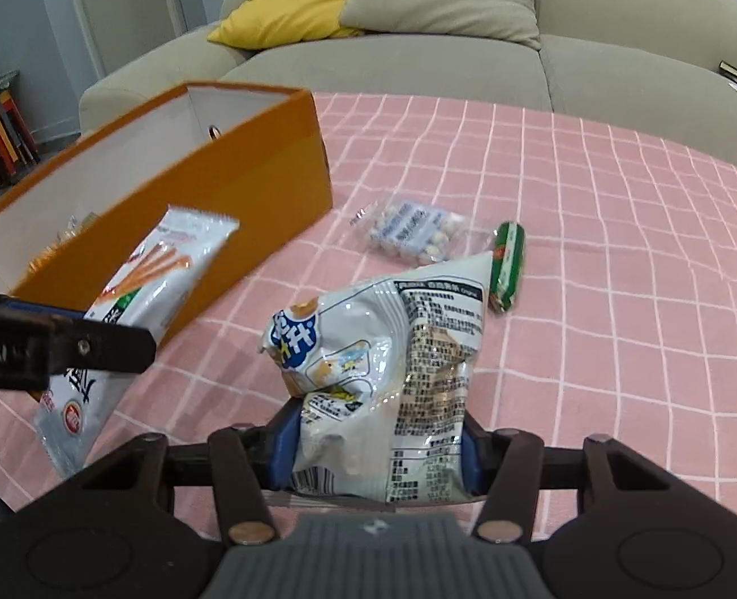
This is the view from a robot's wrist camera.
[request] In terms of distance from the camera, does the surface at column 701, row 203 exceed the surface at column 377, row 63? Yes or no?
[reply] no
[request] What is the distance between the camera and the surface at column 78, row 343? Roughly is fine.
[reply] Its depth is about 11 cm.
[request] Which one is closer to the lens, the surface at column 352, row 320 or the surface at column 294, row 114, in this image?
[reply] That's the surface at column 352, row 320.
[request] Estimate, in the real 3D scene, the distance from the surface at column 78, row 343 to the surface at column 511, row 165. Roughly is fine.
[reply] The distance is about 41 cm.
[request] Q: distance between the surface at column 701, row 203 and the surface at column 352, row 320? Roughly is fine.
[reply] Around 43 cm, point to point.
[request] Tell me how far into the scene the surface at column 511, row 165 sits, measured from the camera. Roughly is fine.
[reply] It's 40 cm away.
